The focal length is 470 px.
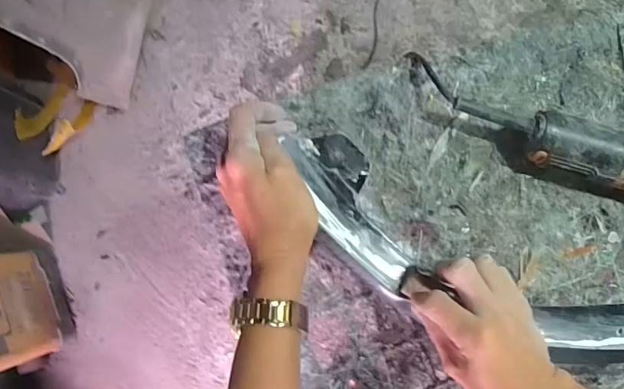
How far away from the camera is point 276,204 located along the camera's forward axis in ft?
1.087

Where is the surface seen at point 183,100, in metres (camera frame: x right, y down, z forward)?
(-0.391, -0.269, 1.347)

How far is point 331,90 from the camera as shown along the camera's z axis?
0.433 meters

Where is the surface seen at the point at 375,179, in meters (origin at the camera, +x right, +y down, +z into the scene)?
(0.057, -0.014, 0.421)

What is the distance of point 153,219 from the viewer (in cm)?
134.6

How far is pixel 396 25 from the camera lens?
1.261 m

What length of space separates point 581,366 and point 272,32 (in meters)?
1.201

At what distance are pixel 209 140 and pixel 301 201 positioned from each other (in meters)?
0.134

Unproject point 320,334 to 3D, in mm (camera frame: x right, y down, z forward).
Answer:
(4, 123, 406)

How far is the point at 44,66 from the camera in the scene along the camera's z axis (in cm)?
149.0

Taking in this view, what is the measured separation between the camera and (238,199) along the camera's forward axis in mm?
341

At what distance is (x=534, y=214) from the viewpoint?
41.8cm

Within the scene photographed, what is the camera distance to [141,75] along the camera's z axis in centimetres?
136.1

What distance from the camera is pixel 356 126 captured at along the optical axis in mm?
425
